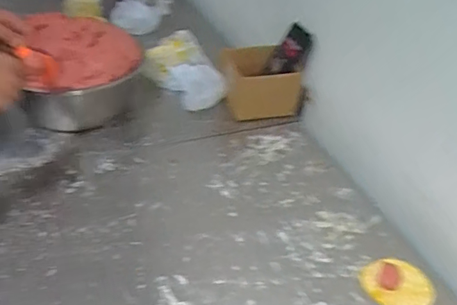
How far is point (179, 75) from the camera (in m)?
0.93
